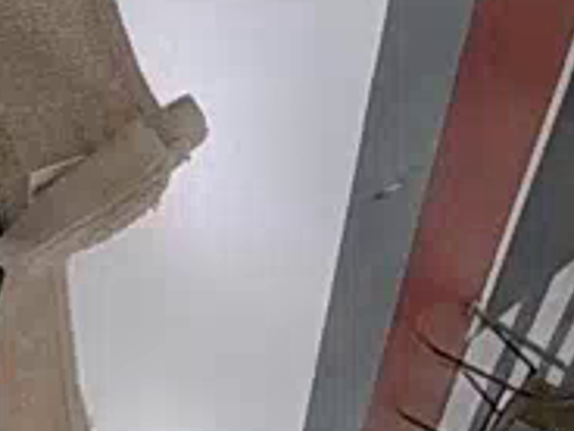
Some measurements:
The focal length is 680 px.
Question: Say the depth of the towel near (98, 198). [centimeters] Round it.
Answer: I'd estimate 34 centimeters.

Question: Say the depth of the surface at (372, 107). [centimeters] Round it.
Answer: I'd estimate 202 centimeters.

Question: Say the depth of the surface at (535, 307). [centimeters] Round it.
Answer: I'd estimate 447 centimeters.

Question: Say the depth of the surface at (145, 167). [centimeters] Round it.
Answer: I'd estimate 35 centimeters.

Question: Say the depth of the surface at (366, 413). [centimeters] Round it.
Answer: I'd estimate 322 centimeters.

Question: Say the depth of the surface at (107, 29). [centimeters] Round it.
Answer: I'd estimate 32 centimeters.

